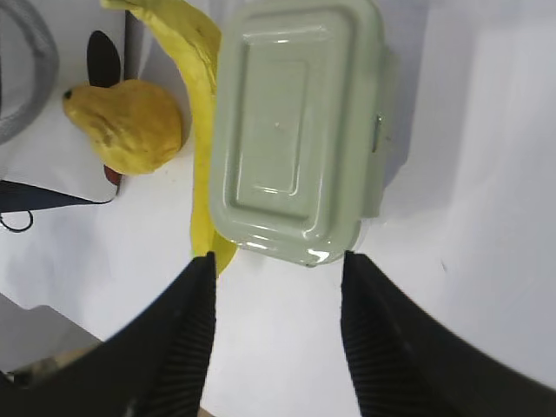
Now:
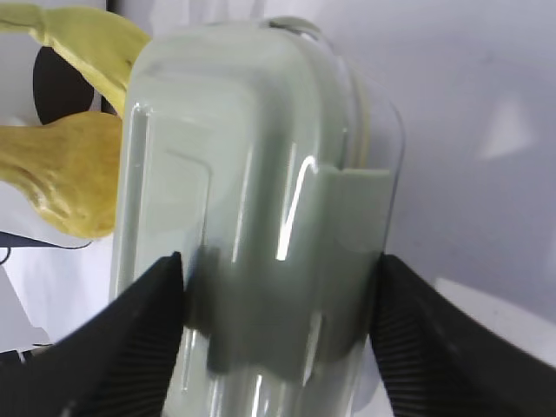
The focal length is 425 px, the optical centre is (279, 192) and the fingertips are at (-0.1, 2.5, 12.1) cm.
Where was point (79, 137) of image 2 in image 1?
[136, 95]
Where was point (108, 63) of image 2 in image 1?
[186, 30]
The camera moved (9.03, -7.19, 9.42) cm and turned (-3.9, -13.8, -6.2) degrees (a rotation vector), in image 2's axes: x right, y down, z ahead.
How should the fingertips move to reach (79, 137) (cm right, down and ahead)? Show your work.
In image 1: (136, 95)
Lens distortion: small
With the camera's turn undone = (136, 95) rotated by (3.9, 13.8, 6.2) degrees = (254, 60)
Shift in x = 254 - 79 = 175 px
Pixels from centre = 254 - 279 = -25 px
Depth = (focal length * move right - pixels from centre * move ahead) / shift = (425 * 9.03 - (-25) * 9.42) / 175 = (3837.75 - (-235.5)) / 175 = 4073.25 / 175 = 23.3 cm
Right of the camera = (x - centre x) * depth / focal length = (79 - 279) * 23.3 / 425 = -11.0 cm
Down from the camera = (y - centre y) * depth / focal length = (137 - 192) * 23.3 / 425 = -3.0 cm
Offset = (right, down, depth) - fingertips = (-11.0, -3.0, 23.3) - (-0.1, 2.5, 12.1) = (-10.9, -5.5, 11.2) cm
Between the fingers? no
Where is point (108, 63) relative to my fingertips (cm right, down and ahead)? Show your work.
In image 1: (186, 30)
Lens distortion: small
With the camera's turn undone = (186, 30) rotated by (3.9, 13.8, 6.2) degrees = (308, -4)
Shift in x = 308 - 108 = 200 px
Pixels from centre = 308 - 279 = 29 px
Depth = (focal length * move right - pixels from centre * move ahead) / shift = (425 * 9.03 - 29 * 9.42) / 200 = (3837.75 - 273.18) / 200 = 3564.57 / 200 = 17.8 cm
Right of the camera = (x - centre x) * depth / focal length = (108 - 279) * 17.8 / 425 = -7.2 cm
Down from the camera = (y - centre y) * depth / focal length = (63 - 192) * 17.8 / 425 = -5.4 cm
Offset = (right, down, depth) - fingertips = (-7.2, -5.4, 17.8) - (-0.1, 2.5, 12.1) = (-7.1, -7.9, 5.7) cm
Between the fingers? no
